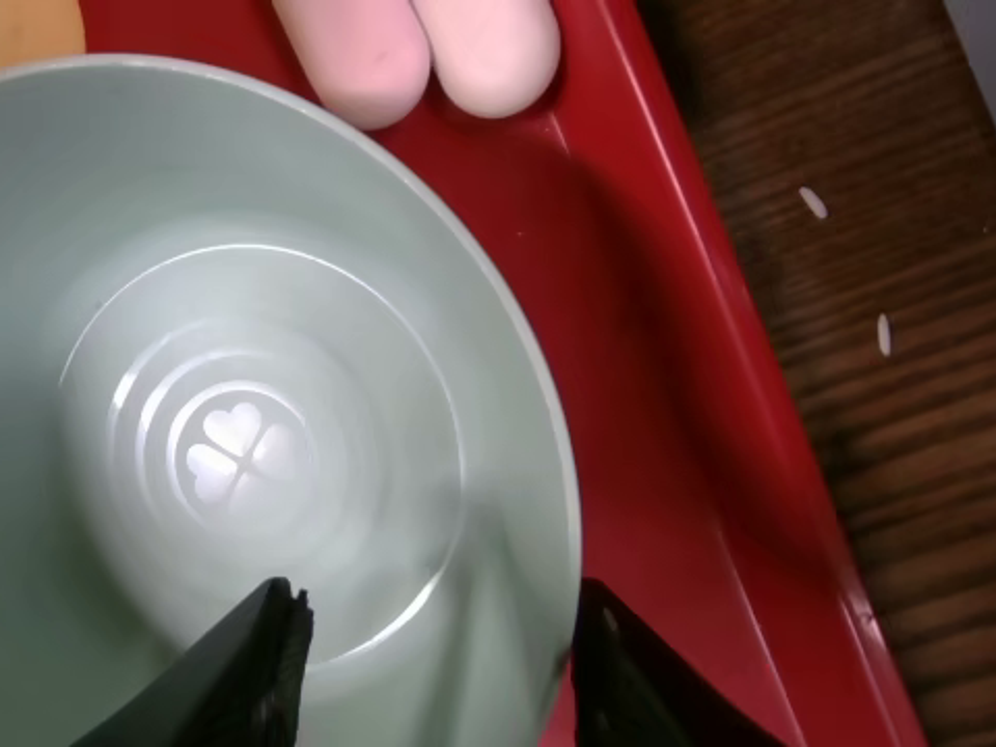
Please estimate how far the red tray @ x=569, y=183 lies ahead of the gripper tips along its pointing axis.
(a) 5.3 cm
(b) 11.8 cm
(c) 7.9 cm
(a) 5.3 cm
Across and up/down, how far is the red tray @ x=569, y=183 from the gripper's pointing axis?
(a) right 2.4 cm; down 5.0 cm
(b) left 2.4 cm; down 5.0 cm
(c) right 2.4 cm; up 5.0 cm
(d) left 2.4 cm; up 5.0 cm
(c) right 2.4 cm; up 5.0 cm
